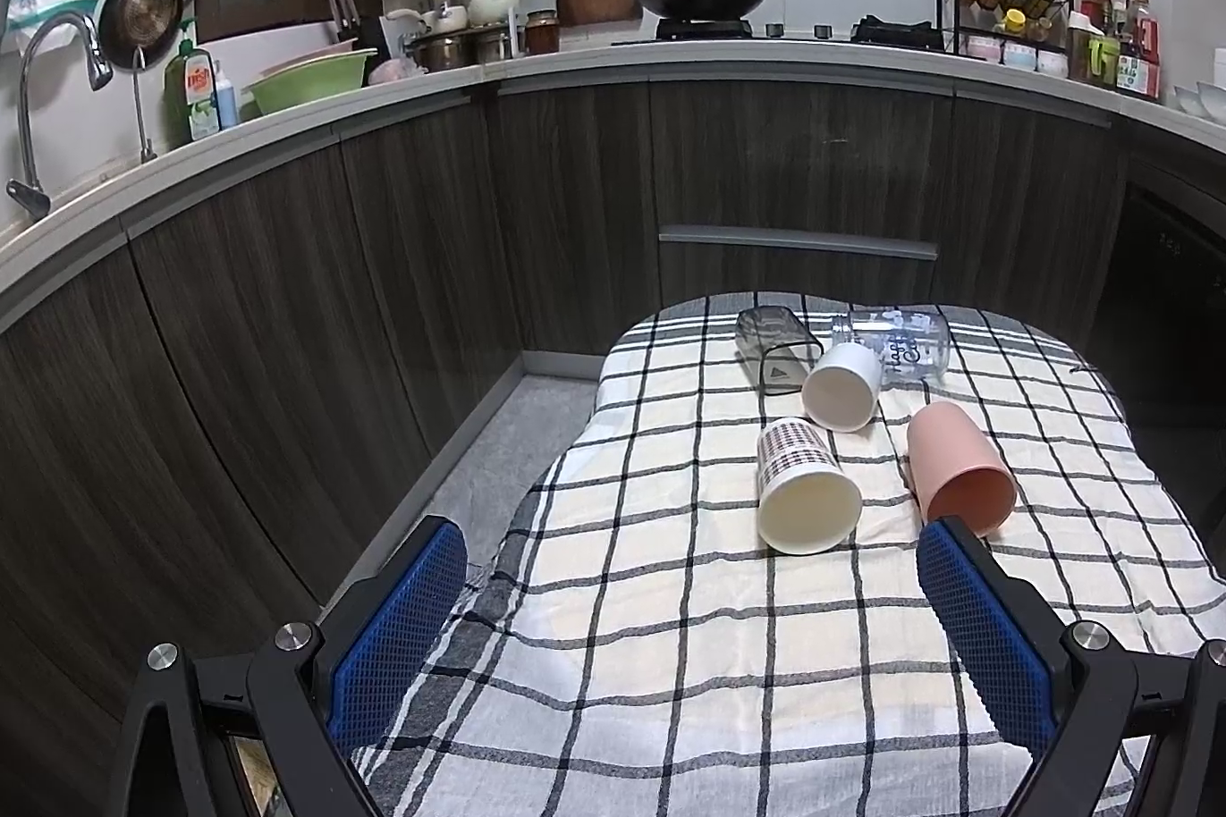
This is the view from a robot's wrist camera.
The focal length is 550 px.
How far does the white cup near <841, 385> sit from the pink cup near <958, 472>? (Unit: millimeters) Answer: roughly 151 millimeters
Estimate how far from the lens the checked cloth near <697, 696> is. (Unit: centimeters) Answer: roughly 28.0 centimeters
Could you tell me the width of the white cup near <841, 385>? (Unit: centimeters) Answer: roughly 6.5 centimeters
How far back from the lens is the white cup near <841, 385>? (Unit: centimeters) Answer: roughly 47.2 centimeters
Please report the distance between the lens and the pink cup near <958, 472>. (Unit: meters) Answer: roughly 0.341 meters
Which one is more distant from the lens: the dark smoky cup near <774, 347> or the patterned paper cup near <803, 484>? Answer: the dark smoky cup
